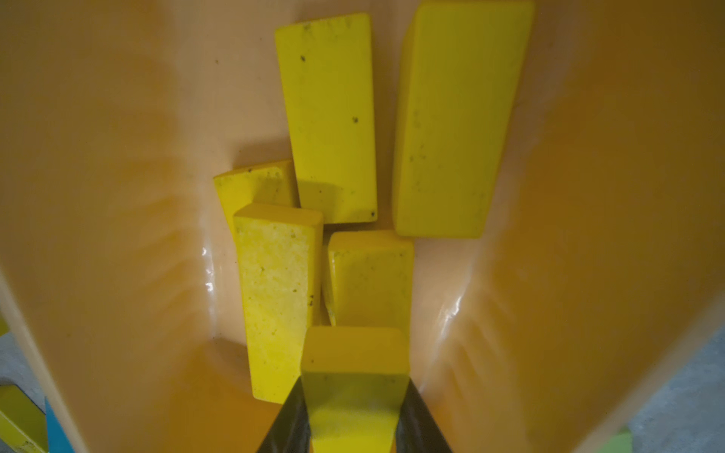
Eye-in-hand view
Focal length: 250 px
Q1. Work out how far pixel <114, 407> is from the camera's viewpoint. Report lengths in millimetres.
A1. about 101 mm

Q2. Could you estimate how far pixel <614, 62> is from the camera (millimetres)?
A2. about 72 mm

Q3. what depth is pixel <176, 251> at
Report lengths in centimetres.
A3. about 12 cm

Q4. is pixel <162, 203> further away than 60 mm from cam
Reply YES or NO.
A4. YES

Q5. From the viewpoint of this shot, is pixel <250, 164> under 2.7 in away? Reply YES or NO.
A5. NO

